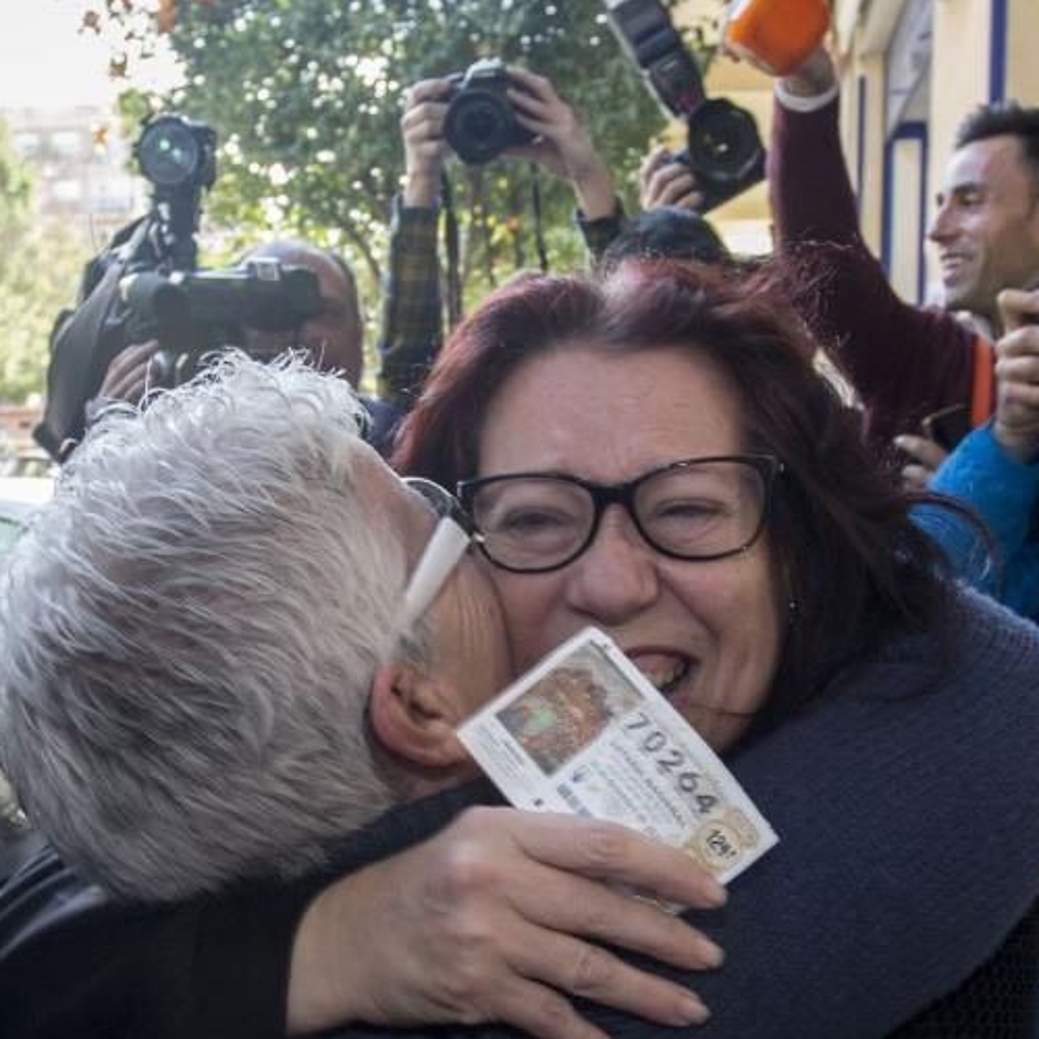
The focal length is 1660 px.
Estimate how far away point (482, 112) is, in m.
2.799
